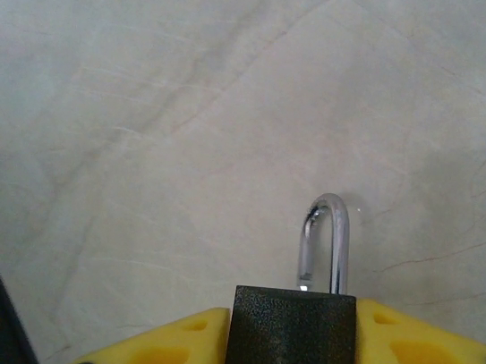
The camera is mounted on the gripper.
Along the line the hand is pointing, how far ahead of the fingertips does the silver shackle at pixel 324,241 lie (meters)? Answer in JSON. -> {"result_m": 0.032}
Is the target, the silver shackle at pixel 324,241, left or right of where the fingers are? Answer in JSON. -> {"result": "right"}
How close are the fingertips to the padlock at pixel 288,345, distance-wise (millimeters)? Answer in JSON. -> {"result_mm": 16}
